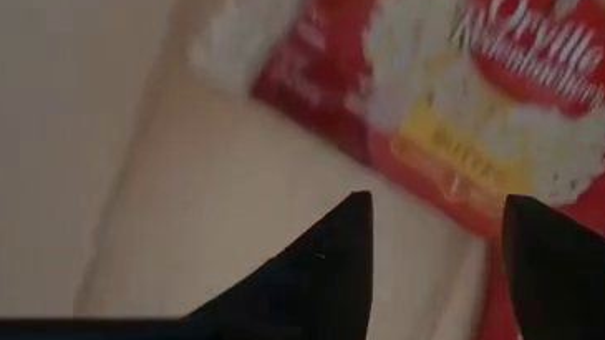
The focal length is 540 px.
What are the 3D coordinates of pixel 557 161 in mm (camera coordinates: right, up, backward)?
(104, 3, -206)

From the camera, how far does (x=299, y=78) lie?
17.9cm

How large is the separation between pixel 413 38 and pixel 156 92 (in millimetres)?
87

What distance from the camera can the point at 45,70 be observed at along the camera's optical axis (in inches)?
6.82

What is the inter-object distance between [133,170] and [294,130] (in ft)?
0.178

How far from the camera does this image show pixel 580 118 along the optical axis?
203 mm

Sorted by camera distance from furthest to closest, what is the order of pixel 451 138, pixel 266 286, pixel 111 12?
pixel 451 138 → pixel 111 12 → pixel 266 286

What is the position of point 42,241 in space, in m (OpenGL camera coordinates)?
(-0.081, -0.022, -0.188)

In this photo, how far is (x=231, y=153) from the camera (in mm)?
193

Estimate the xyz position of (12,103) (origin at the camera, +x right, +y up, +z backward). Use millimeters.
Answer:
(-85, 20, -174)

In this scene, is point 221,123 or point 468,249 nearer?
point 221,123

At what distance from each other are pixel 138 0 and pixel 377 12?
0.076m

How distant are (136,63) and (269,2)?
4.6 centimetres

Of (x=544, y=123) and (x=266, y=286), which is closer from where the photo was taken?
(x=266, y=286)

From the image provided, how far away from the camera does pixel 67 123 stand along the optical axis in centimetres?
17.9

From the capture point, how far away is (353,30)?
0.178 m

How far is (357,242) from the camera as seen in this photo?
0.083m

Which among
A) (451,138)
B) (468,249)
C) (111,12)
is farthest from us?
(468,249)

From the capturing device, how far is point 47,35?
170 millimetres

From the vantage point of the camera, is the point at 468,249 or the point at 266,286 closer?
the point at 266,286

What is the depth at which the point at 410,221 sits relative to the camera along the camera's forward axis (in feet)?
0.715

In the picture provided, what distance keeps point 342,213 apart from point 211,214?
0.364 ft

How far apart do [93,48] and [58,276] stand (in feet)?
0.246
